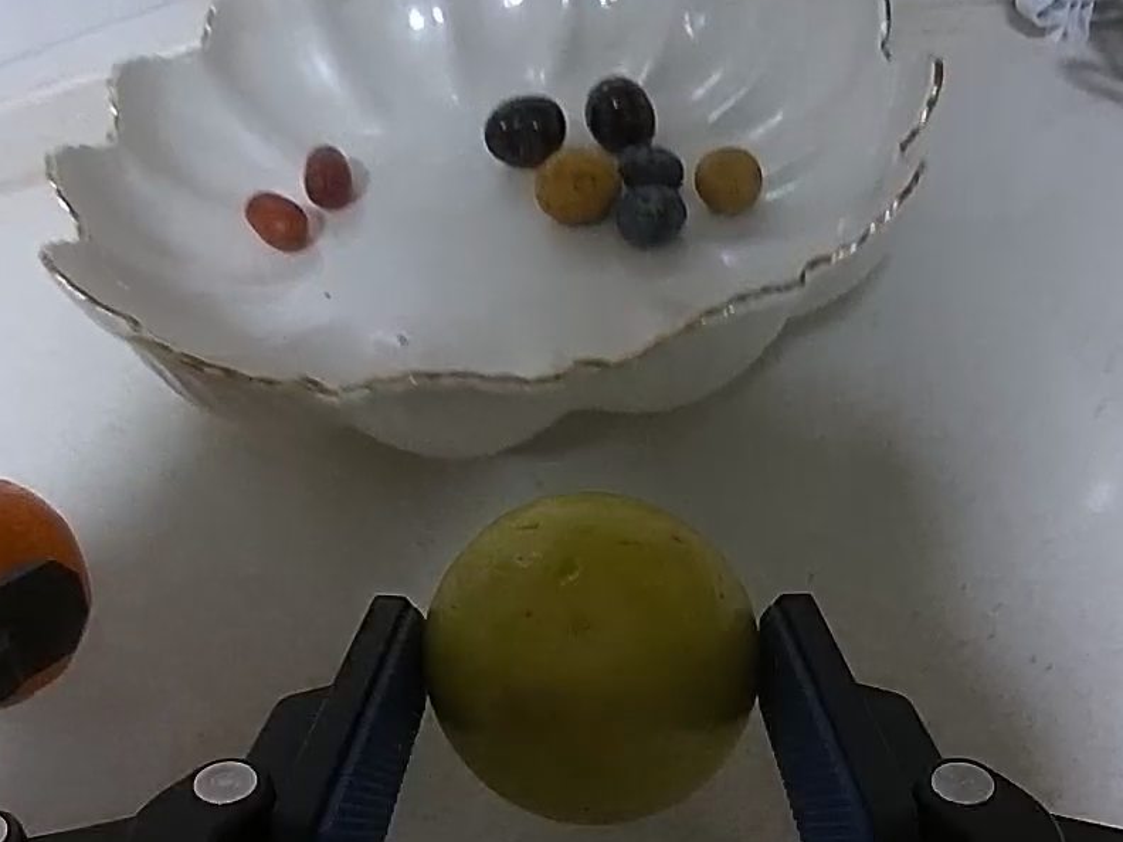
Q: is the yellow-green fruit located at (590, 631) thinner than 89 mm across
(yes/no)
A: yes
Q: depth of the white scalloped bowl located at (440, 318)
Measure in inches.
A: 10.6 in from the camera.
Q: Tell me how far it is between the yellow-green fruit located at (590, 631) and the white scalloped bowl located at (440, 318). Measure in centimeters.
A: ~17.8 cm
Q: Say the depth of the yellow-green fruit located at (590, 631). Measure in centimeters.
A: Roughly 10.3 cm.
